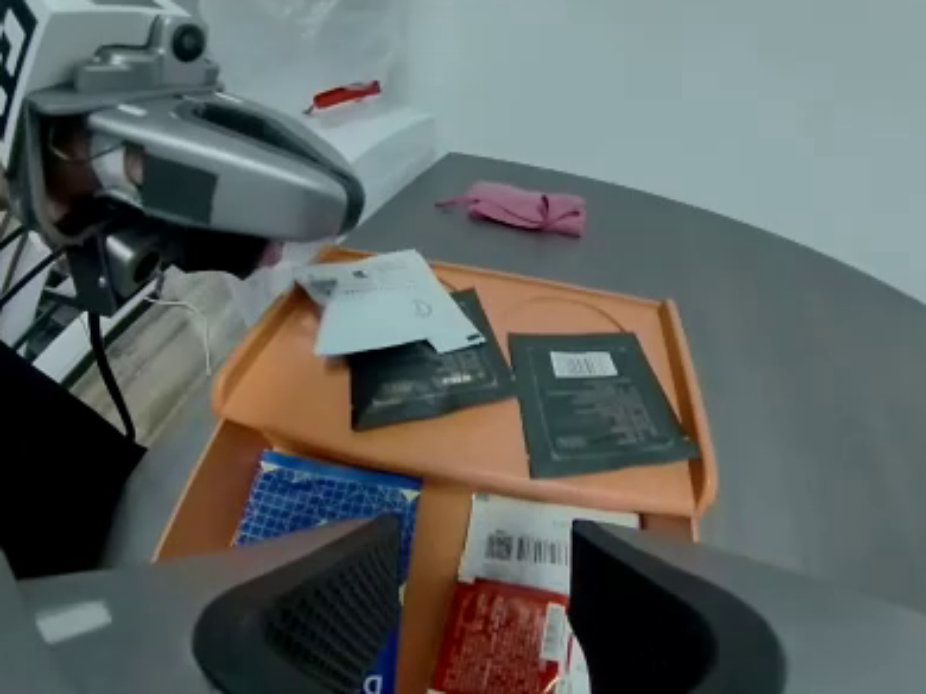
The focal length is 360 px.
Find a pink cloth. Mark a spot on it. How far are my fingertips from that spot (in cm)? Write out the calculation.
Where the fingertips would meet: pixel (468, 521), depth ~ 10.7 cm
Pink cloth: pixel (523, 205), depth ~ 43.5 cm
Ahead = object depth - fingertip depth = 43.5 - 10.7 = 32.8 cm
Right of the fingertips ~ 4.9 cm
Down from the fingertips ~ -24.0 cm
Distance = sqrt(ahead**2 + right**2 + down**2) = sqrt(32.8**2 + 4.9**2 + (-24.0)**2) = 40.9 cm
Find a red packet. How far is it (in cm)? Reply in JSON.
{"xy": [504, 652], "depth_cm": 13.3}
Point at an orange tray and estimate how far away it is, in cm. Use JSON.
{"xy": [269, 400], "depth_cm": 15.8}
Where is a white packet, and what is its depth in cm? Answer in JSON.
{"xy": [378, 305], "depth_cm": 17.2}
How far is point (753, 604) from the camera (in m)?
0.043
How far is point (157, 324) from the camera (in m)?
1.238
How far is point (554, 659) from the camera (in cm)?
13.2
